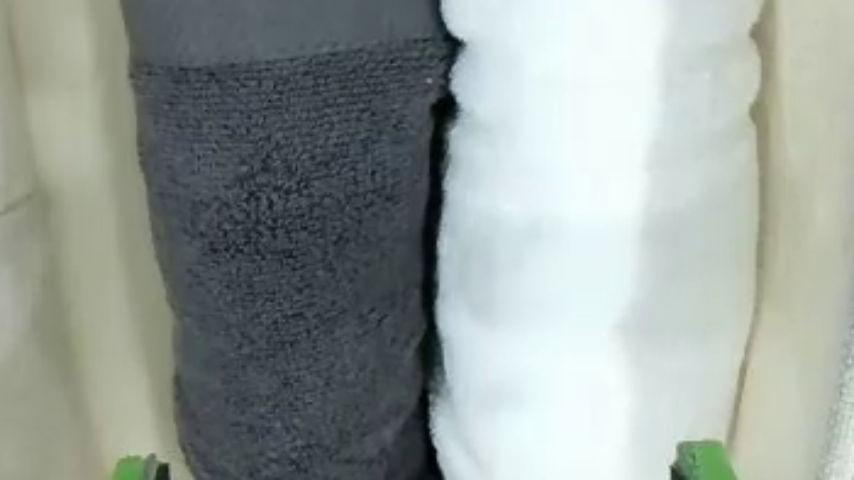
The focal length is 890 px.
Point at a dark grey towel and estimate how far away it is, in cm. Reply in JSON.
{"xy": [291, 288], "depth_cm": 20.3}
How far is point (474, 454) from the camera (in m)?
0.23
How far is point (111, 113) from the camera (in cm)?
26.1
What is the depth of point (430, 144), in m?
0.21
